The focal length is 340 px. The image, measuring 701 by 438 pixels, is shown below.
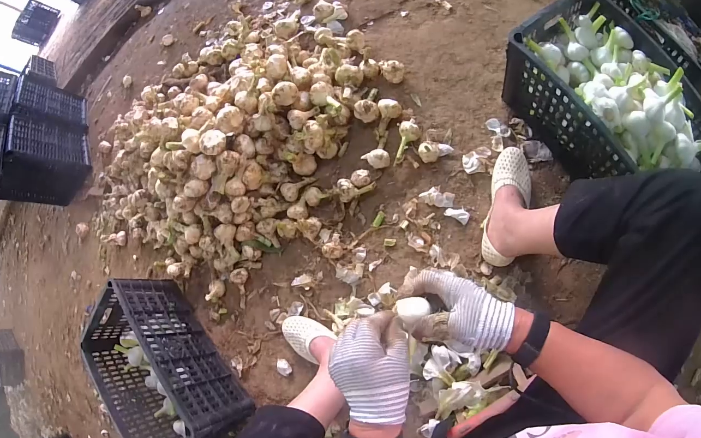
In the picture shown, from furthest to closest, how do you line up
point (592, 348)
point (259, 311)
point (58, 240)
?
point (58, 240), point (259, 311), point (592, 348)

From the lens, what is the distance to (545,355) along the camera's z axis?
0.942 ft

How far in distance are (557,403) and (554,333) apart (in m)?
0.116

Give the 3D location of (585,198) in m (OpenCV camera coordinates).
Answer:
(0.312, -0.038, 0.364)

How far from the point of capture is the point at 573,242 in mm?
378

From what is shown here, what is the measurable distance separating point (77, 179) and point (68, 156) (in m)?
0.125

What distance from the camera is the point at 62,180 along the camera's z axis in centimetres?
103.4

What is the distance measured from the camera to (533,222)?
0.470m

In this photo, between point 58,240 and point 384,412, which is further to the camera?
point 58,240

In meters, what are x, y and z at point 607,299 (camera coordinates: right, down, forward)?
(0.301, 0.079, 0.293)

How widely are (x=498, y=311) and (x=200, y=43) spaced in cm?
119.1

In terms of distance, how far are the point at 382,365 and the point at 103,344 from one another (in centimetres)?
85.5

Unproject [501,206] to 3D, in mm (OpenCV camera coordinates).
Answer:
(272, -29, 560)

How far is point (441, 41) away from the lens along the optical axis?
0.742m

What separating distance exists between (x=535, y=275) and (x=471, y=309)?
1.180 ft

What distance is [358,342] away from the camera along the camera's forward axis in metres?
0.316

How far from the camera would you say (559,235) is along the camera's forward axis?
407 millimetres

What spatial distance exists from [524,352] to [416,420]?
0.412m

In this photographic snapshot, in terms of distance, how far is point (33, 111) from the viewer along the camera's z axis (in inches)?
35.15

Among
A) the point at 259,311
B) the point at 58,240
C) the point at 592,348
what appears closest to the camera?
the point at 592,348

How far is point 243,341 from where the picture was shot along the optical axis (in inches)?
29.38

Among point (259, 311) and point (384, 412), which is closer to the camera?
point (384, 412)
